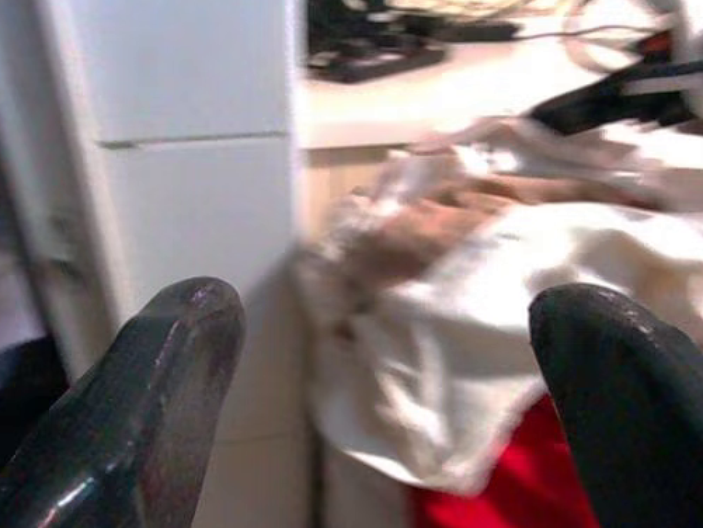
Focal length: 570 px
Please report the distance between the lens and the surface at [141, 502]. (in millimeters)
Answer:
approx. 60mm
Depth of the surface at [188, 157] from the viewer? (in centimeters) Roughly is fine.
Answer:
approx. 37cm
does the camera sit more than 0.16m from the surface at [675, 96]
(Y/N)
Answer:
Y
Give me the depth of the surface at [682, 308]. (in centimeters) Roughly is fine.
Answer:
approx. 27cm
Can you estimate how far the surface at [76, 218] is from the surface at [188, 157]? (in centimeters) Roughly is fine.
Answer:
approx. 8cm
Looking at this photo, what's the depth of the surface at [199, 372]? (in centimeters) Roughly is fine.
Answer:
approx. 8cm
